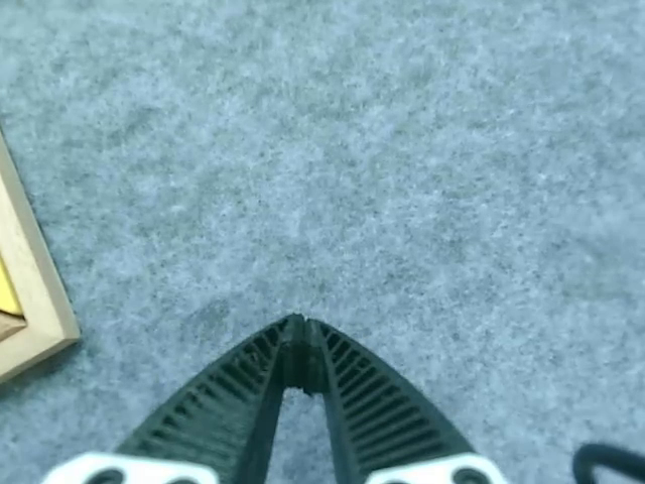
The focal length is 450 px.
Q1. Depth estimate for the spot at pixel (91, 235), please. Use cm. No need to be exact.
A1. Roughly 15 cm

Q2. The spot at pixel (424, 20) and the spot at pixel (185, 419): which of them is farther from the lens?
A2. The spot at pixel (424, 20)

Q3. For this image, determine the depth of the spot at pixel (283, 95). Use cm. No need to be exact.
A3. Roughly 15 cm

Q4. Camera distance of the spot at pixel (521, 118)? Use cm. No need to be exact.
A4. Roughly 14 cm

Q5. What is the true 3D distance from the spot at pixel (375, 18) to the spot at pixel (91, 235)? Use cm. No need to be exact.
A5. Roughly 12 cm

